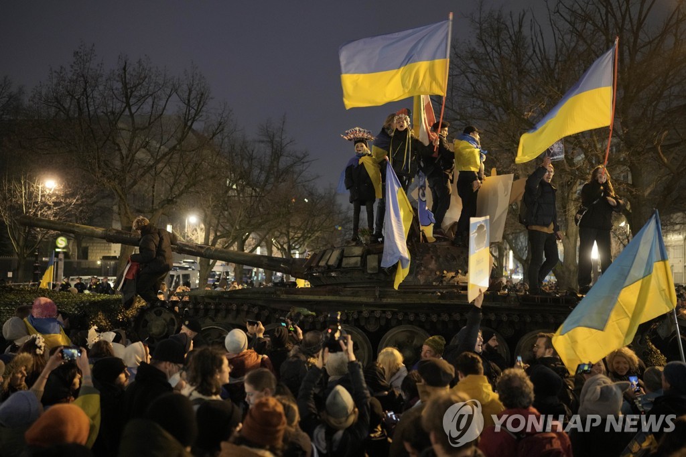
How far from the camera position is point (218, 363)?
4.33 m

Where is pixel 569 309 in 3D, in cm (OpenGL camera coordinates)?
(397, -143, -1141)

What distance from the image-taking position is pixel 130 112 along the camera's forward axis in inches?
1016

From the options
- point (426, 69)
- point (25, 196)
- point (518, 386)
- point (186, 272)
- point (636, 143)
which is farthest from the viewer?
point (186, 272)

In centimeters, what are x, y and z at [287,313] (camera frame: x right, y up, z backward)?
(-110, -168, -1280)

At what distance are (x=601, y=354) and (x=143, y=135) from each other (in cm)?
2987

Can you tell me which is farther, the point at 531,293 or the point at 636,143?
the point at 636,143

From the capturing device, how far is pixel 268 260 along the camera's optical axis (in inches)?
584

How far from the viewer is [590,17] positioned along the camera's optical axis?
813 inches

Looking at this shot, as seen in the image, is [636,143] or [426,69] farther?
[636,143]

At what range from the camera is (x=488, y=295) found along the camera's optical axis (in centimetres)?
1177

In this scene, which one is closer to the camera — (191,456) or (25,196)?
(191,456)

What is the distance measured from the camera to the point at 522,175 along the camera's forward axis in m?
25.1

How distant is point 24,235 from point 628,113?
2733cm

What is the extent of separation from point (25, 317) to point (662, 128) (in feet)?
59.9

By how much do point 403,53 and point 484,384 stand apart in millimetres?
7713

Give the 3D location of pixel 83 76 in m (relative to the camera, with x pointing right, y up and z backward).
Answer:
(-9.97, 5.83, -25.00)

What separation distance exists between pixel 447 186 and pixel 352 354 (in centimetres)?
863

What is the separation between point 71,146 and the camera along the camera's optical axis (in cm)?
2548

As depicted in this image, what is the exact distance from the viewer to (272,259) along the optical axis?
1477 cm

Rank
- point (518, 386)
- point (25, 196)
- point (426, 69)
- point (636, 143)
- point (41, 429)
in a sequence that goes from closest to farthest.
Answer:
point (41, 429)
point (518, 386)
point (426, 69)
point (636, 143)
point (25, 196)

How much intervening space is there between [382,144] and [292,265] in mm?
3385

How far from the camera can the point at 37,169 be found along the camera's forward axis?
32250 mm
